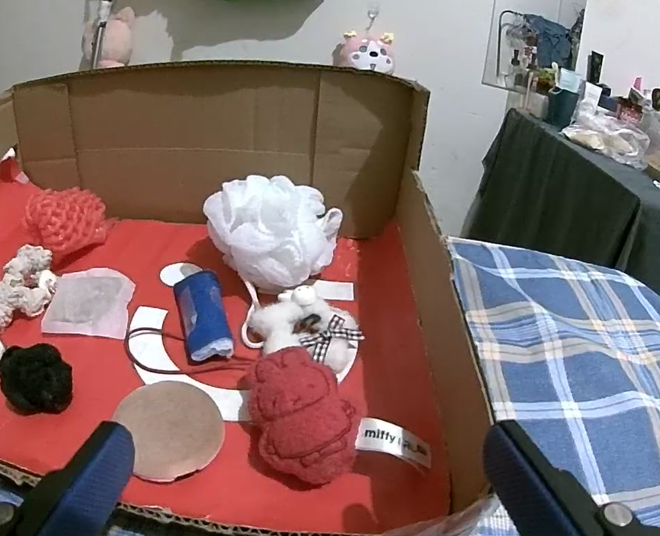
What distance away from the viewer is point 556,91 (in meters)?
0.938

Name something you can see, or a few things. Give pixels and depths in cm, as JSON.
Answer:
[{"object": "cardboard tray", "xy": [444, 322], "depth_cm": 18.0}, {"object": "white loofah", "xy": [268, 228], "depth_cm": 25.2}, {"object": "red plush", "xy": [302, 422], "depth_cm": 15.9}, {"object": "black scrunchie", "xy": [37, 379], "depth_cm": 16.1}, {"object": "plaid cloth", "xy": [618, 377], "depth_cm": 23.4}]

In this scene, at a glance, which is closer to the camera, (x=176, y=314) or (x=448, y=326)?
(x=448, y=326)

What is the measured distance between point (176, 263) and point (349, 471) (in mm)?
198

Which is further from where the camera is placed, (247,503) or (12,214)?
(12,214)

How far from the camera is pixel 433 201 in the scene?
1298mm

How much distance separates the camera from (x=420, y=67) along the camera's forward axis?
1078mm

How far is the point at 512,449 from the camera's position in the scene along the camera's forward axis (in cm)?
8.7

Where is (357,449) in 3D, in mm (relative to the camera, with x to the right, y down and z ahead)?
(12, 72, 159)

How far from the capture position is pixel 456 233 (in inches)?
53.25

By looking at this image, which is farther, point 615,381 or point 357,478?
point 615,381

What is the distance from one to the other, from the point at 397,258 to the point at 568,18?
4.146m

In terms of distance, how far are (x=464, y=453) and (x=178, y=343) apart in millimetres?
165

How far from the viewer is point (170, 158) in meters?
0.322

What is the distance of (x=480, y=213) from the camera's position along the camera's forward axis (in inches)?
49.72

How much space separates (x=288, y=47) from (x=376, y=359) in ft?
3.531

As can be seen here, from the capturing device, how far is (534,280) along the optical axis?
333 mm

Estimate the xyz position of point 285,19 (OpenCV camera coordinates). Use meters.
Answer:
(-0.111, -0.684, 1.019)
